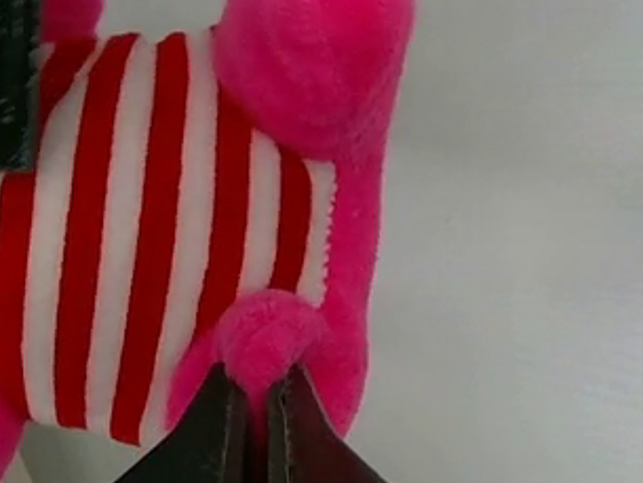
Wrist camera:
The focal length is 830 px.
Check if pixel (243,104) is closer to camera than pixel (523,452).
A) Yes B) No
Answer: A)
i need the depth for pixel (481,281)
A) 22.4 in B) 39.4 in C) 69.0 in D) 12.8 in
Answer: D)
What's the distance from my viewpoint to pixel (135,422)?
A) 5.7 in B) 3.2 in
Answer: A)
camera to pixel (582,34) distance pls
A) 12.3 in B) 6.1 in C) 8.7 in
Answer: A)
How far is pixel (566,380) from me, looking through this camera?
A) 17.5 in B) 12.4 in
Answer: B)
